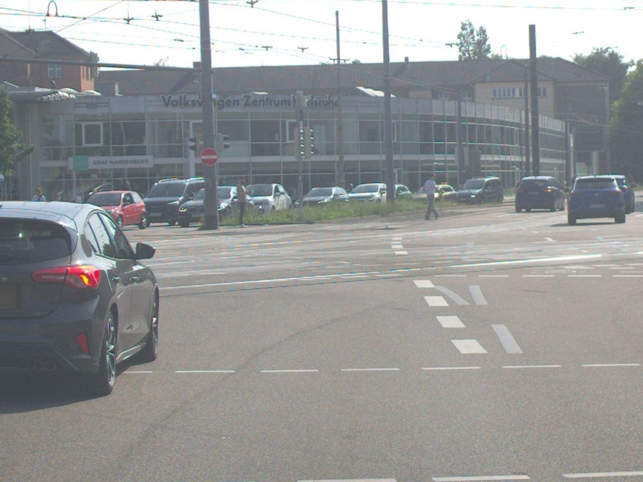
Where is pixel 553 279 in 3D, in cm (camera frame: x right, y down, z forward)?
(349, 58, 2664)

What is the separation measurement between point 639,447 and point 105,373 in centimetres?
387

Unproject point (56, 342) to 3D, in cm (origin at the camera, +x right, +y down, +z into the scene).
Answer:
(-181, 69, 1217)

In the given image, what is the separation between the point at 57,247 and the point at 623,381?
482 centimetres

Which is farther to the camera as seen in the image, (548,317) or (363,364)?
(548,317)

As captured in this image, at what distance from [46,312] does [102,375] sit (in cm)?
63

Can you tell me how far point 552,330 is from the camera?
1920 centimetres

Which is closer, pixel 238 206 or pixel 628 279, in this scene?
pixel 628 279

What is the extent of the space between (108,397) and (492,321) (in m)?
8.50

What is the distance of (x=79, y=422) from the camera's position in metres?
11.6

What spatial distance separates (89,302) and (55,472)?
280 cm

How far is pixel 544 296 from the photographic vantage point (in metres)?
23.8

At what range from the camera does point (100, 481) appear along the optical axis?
362 inches

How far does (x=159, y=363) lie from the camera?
605 inches

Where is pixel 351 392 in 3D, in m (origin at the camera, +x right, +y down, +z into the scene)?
(0.23, 1.14, 13.47)

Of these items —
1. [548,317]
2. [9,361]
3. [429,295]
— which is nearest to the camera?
[9,361]

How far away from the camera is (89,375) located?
12.3 metres

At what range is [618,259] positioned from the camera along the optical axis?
104 feet

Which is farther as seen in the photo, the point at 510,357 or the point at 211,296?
the point at 211,296

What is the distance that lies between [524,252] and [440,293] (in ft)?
34.8

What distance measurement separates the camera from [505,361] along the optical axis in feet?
52.7

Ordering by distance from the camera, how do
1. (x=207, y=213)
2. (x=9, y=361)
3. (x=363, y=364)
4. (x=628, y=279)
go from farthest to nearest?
(x=207, y=213)
(x=628, y=279)
(x=363, y=364)
(x=9, y=361)

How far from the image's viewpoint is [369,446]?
10547mm
